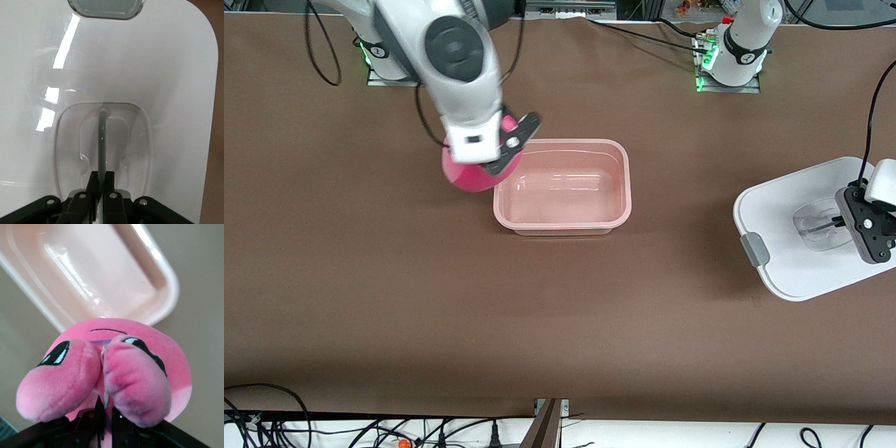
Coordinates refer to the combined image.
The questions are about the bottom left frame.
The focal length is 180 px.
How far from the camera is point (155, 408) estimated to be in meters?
0.09

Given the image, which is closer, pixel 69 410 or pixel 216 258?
pixel 69 410

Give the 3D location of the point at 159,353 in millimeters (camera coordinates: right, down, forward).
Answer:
(35, 13, 133)

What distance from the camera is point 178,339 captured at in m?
0.47

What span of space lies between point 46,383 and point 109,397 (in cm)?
4.3

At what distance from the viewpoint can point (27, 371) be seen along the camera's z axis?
1.970 feet

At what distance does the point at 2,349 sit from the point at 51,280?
31.5cm

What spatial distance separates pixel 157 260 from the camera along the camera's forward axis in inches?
11.65

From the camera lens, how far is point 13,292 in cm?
51.1

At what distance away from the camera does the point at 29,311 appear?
523mm

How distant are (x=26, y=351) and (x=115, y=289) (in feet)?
1.13

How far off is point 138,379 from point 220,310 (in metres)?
0.43

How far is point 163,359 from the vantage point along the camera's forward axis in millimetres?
134

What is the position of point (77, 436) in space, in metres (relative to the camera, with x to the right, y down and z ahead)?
(-0.018, 0.052, 0.093)

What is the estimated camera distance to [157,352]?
13.3 centimetres

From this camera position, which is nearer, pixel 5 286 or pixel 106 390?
pixel 106 390

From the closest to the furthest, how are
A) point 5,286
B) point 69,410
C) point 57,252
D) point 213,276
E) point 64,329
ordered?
point 69,410
point 64,329
point 213,276
point 57,252
point 5,286
